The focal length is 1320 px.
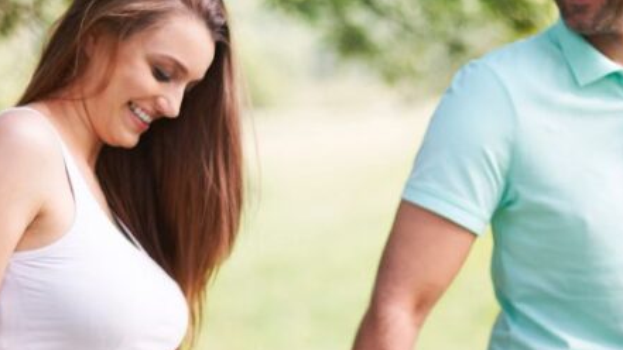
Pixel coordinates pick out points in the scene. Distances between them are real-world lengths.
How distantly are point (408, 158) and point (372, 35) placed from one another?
56.3ft

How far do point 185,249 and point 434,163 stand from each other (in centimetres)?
48

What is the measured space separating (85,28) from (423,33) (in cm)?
492

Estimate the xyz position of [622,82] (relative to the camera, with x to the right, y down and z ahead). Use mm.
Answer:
(596, -178, 2515)

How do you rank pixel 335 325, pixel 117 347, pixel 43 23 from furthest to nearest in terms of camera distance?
1. pixel 335 325
2. pixel 43 23
3. pixel 117 347

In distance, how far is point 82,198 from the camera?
2047 millimetres

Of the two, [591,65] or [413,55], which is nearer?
[591,65]

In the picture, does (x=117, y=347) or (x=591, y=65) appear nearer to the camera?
(x=117, y=347)

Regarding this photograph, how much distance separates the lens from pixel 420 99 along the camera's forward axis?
8.68 metres

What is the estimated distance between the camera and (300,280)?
1706 centimetres

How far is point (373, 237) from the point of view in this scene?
19.5 m

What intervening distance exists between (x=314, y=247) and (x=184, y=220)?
16635mm

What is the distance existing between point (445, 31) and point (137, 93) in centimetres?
494

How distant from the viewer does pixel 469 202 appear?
2.35 m

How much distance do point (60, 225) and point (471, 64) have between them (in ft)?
2.94

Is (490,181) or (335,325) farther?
(335,325)

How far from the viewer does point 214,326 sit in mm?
14731

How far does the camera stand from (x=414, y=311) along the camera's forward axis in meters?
2.41

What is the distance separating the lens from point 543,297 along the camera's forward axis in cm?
245

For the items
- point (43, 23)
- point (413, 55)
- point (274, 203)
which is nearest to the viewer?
point (43, 23)

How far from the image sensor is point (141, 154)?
2.48 metres

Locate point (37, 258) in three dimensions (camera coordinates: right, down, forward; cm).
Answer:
(-41, 13, 198)

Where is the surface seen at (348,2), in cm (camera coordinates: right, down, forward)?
(19, -89, 686)
